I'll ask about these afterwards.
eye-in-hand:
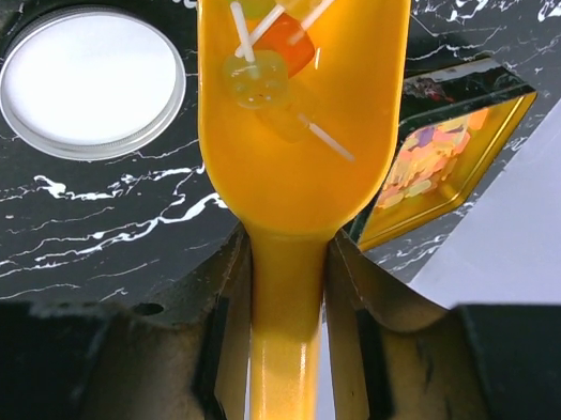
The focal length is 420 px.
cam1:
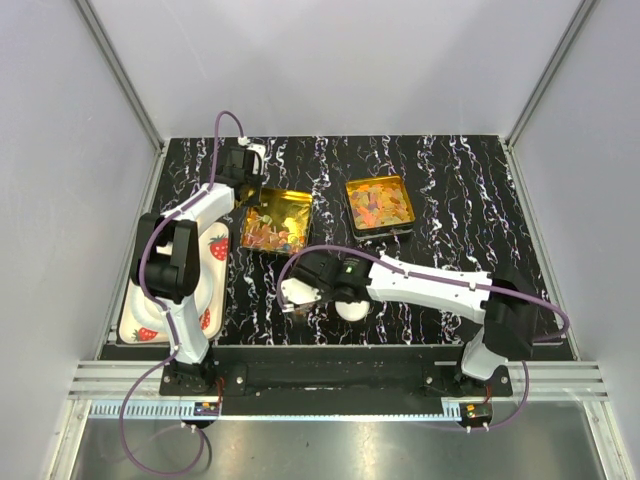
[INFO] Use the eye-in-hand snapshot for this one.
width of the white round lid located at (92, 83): 86 mm
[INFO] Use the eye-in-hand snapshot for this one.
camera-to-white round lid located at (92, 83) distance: 208 mm
